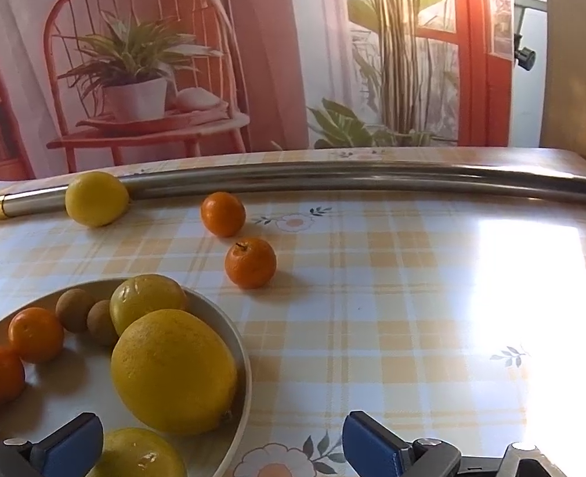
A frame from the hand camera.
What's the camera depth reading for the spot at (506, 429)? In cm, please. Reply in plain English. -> Close to 18.6 cm.
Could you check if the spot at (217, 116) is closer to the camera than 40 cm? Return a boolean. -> false
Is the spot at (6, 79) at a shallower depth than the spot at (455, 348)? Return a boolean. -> false
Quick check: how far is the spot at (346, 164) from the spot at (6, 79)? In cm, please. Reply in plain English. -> approx 83.5 cm
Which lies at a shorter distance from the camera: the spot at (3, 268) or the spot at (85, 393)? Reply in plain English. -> Pretty sure it's the spot at (85, 393).
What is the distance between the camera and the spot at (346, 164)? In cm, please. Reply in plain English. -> Around 40.4 cm.
